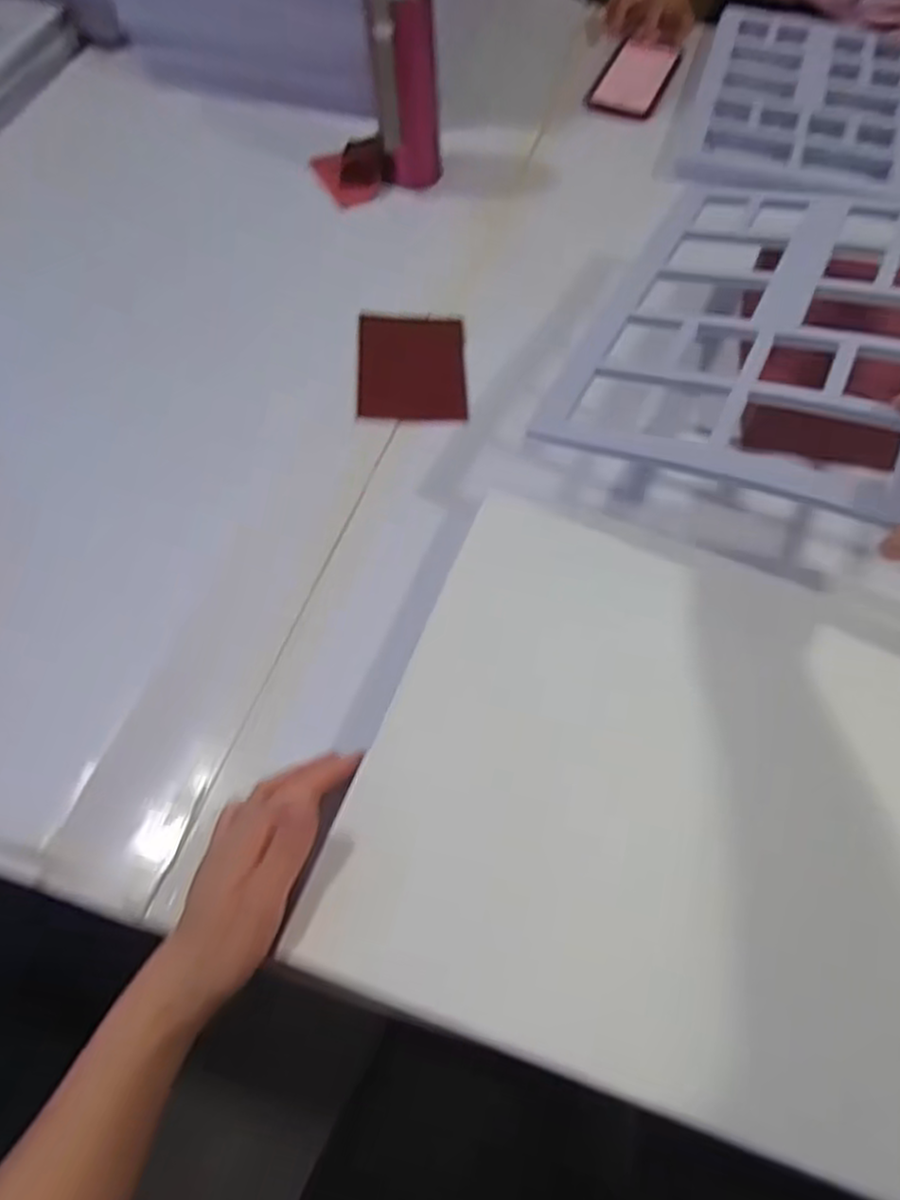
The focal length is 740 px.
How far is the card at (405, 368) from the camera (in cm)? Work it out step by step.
Edge pixels: (357, 368), (465, 368)
Real size ≈ 10.1 cm
Size in the image = 465 − 357 = 108 px
Depth = focal length × real size ÷ size in the image = 740 × 10.1 ÷ 108 = 69.2 cm
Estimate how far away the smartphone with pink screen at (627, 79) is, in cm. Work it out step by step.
Edge pixels: (653, 43), (615, 116)
Real size ≈ 10.5 cm
Size in the image = √((653 − 615)² + (116 − 43)²) = 82 px
Depth = focal length × real size ÷ size in the image = 740 × 10.5 ÷ 82 = 94.8 cm
